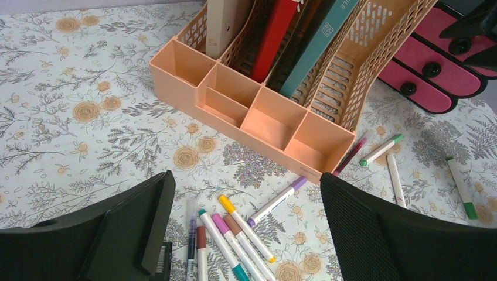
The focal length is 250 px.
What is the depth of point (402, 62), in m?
0.52
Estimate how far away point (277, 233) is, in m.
0.39
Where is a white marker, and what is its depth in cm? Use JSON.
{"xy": [295, 185], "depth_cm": 41.6}
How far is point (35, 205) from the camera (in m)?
0.34
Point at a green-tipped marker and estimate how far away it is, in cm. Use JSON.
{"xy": [368, 159], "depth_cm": 46.4}
